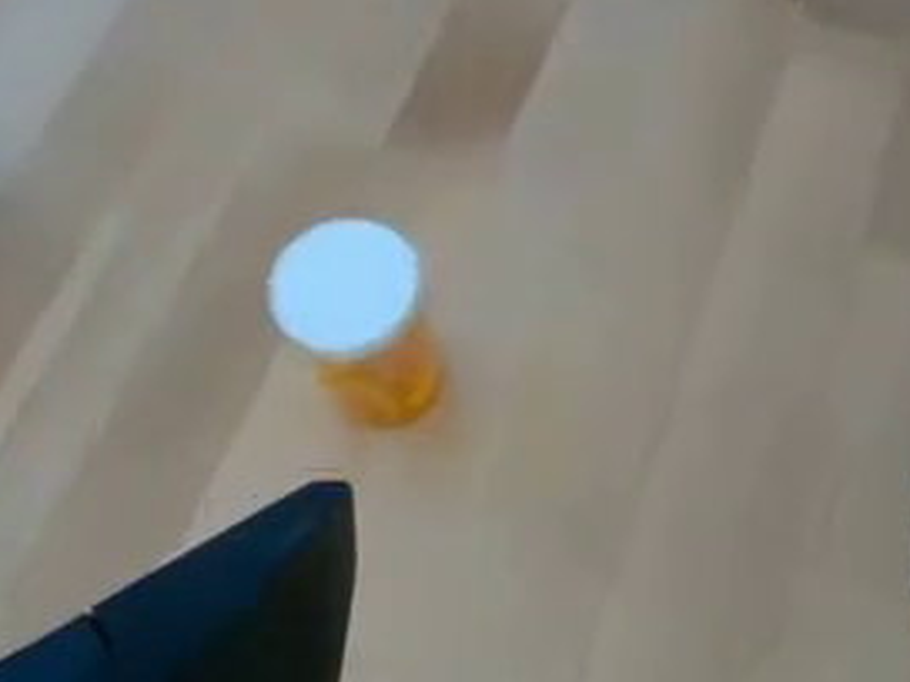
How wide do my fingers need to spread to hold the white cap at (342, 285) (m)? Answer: 0.046 m or so.
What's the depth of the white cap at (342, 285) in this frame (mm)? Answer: That's 320 mm.
